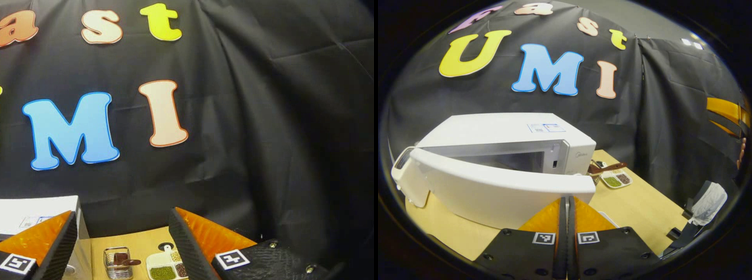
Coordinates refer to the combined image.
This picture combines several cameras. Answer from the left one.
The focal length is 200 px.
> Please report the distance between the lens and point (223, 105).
85.7 cm.
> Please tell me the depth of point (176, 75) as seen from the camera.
80.6 cm.
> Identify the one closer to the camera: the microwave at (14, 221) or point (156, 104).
The microwave at (14, 221).
